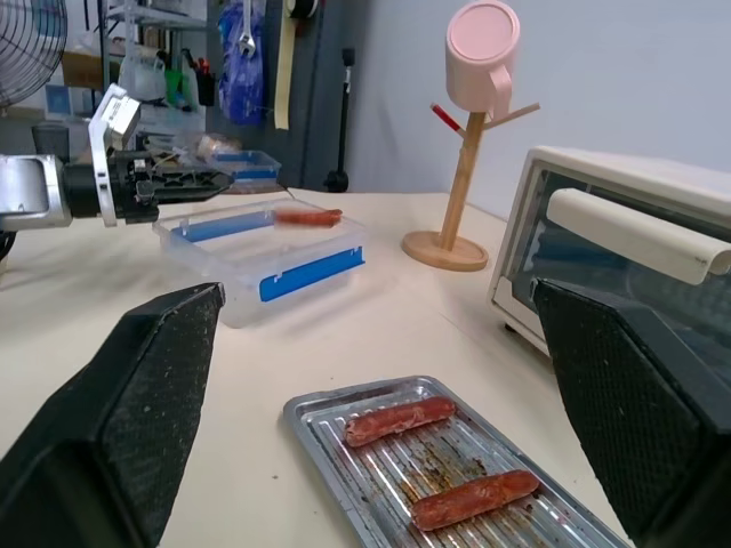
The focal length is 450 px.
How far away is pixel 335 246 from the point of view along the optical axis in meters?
0.461

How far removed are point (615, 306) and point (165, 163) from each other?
39.9 centimetres

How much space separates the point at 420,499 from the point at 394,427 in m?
0.056

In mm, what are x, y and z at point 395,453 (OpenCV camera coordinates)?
(24, 121, 299)

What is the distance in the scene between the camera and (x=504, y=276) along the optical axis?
460 millimetres

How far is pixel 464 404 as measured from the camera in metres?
0.347

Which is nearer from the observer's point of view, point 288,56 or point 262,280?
point 262,280

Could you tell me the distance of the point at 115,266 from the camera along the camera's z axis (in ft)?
1.596

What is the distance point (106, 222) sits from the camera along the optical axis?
1.217ft

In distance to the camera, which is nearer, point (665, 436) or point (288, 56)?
point (665, 436)

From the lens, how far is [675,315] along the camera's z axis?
0.320m

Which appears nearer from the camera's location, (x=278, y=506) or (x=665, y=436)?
(x=665, y=436)

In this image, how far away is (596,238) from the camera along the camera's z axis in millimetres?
320

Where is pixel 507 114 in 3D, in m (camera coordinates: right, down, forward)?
(0.186, -0.199, 0.561)

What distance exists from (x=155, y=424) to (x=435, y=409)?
0.282 metres

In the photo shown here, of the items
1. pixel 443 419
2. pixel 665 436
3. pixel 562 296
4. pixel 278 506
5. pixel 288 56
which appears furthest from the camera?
pixel 288 56

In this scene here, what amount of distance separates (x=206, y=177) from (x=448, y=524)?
33.9cm

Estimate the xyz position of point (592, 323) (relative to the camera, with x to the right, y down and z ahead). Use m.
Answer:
(0.041, 0.009, 0.079)

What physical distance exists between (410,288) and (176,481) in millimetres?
490

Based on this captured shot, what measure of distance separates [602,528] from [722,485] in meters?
0.261

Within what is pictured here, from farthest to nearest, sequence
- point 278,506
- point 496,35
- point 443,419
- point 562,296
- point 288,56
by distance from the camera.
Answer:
1. point 288,56
2. point 496,35
3. point 443,419
4. point 278,506
5. point 562,296

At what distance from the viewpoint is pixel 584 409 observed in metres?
0.080

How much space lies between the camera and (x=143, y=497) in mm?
63
